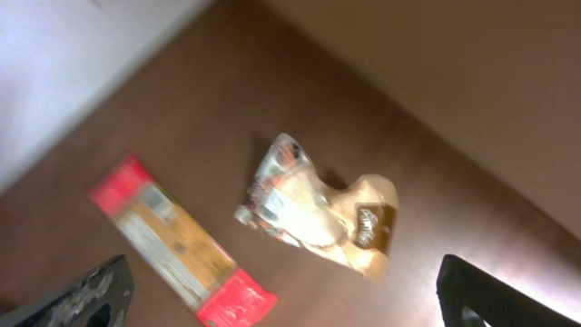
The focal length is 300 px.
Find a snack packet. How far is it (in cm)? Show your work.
Location: (333, 222)
Opposite edges: (255, 175), (392, 235)
Apparent size = sqrt((392 - 255)^2 + (235 - 175)^2) = 150 px
True size ≈ 21.7 cm
Depth = focal length * true size / apparent size = 300 * 21.7 / 150 = 43.4 cm
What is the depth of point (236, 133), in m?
0.485
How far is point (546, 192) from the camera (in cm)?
42.9
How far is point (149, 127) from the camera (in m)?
0.486
